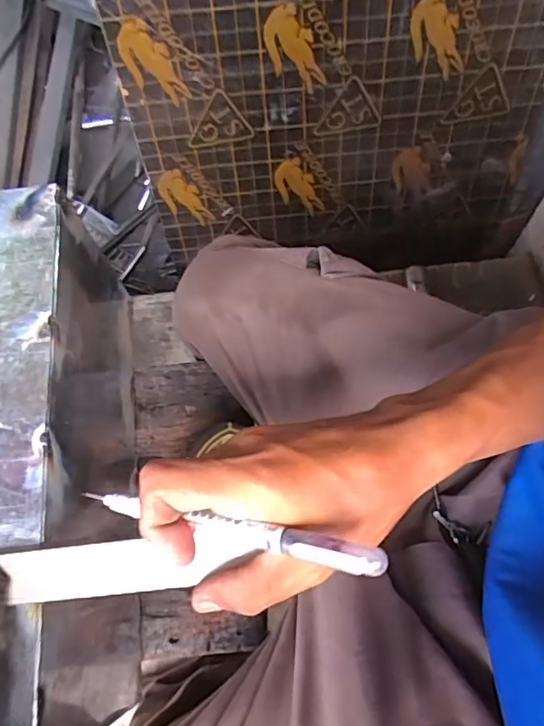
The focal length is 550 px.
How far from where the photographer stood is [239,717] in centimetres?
35.5

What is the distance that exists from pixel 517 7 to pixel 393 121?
0.183 meters

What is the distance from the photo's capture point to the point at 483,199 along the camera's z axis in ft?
2.853

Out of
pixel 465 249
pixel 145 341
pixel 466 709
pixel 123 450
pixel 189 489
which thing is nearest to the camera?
pixel 189 489

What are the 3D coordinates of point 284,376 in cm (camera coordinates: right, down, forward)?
(1.0, 1.1, 44.2)

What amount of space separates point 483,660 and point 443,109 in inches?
25.82

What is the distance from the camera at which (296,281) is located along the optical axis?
1.522 feet

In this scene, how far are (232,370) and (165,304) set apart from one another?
46.1 centimetres

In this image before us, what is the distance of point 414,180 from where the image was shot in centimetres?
82.8

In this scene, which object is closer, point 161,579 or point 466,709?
point 161,579

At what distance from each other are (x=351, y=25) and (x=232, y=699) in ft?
2.268

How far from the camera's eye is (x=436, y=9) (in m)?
0.638

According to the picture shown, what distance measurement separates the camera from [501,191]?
2.810ft

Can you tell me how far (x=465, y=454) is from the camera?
27.4 centimetres

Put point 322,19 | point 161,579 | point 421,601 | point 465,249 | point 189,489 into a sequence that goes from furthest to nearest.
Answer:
point 465,249 > point 322,19 > point 421,601 > point 161,579 > point 189,489

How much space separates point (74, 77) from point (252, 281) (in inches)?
49.23

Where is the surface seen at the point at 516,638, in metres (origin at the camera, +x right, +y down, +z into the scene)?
(0.139, 0.157, 0.312)

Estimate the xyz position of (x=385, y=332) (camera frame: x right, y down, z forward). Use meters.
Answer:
(0.092, -0.025, 0.448)

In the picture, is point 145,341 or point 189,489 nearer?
point 189,489

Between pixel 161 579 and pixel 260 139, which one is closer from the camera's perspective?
pixel 161 579

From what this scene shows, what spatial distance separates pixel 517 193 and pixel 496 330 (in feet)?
1.838

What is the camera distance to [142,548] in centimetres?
28.4

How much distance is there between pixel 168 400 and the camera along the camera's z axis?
0.510 meters
